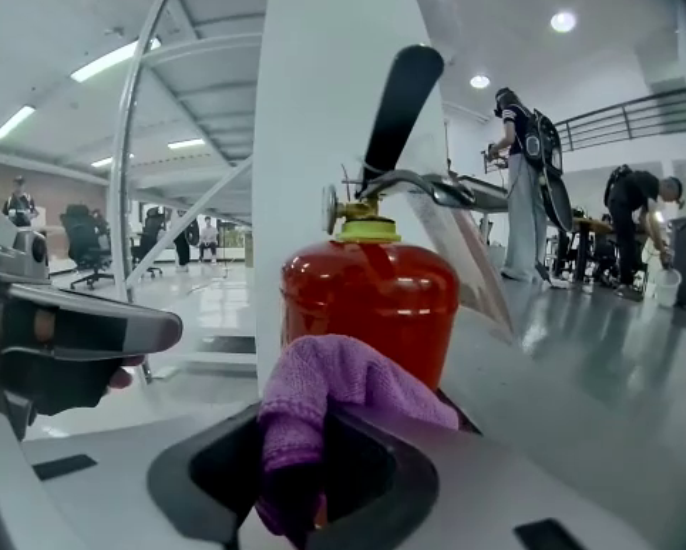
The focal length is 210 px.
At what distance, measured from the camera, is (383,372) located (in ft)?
0.313

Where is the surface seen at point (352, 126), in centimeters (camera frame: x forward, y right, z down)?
(24.3, 1.7, -18.3)

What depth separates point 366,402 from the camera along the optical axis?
3.56 inches

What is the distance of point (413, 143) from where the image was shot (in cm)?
26.3

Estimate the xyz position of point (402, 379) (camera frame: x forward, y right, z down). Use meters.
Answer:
(0.096, 0.029, 0.049)

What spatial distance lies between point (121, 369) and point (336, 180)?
0.885 ft

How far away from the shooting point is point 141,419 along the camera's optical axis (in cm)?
30.1

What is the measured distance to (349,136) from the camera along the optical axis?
243mm

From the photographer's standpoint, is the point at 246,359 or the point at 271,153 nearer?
the point at 271,153

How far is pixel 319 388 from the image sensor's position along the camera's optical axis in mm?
86

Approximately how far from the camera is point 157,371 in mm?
477

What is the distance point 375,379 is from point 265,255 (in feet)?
0.636

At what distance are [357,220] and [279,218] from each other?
13.1cm

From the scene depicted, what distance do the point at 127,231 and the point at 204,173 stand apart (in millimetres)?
271

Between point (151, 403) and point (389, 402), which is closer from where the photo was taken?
point (389, 402)

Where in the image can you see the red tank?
[369,302]

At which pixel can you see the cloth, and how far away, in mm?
(326, 388), 89 mm

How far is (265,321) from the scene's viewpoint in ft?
0.816

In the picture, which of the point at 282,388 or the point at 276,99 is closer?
the point at 282,388
